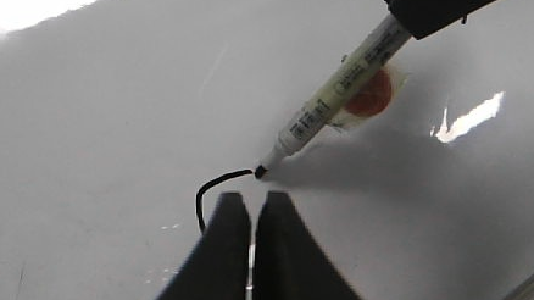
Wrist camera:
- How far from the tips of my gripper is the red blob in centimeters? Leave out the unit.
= 17.7
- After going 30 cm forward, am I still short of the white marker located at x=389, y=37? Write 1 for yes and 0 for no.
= 0
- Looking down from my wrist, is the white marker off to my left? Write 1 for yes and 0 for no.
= 0
